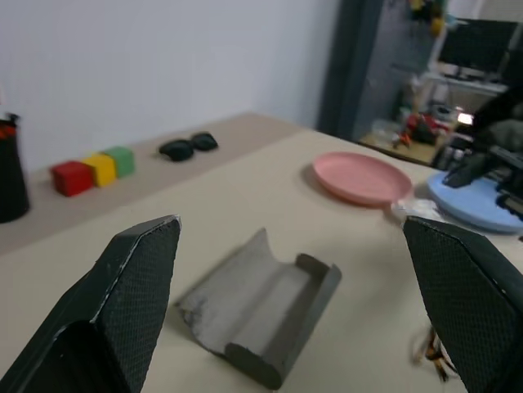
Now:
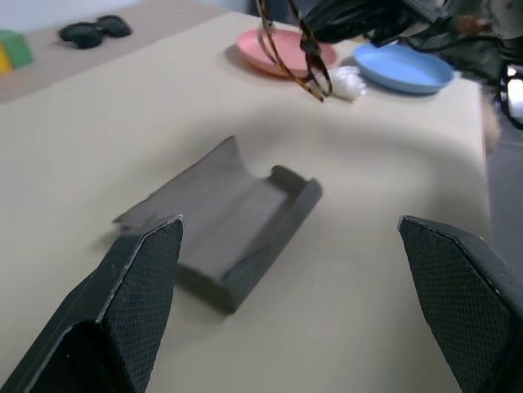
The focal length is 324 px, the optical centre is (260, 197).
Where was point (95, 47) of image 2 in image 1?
[185, 161]
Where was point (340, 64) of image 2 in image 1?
[415, 195]
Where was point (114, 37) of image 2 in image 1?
[203, 151]
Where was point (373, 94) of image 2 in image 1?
hidden
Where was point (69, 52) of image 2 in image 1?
[164, 164]
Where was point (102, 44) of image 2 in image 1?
[192, 158]
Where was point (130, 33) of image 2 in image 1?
[217, 147]
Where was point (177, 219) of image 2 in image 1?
on the gripper
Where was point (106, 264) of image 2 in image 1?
on the gripper
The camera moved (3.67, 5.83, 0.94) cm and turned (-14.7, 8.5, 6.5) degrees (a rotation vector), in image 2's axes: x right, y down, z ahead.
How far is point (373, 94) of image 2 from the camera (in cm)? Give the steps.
Same point in image 1: hidden, so can't triangulate
Depth ~ 54.1 cm
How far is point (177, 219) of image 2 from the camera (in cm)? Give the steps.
Same point in image 1: it moves with the camera, so can't triangulate
Depth ~ 9.7 cm
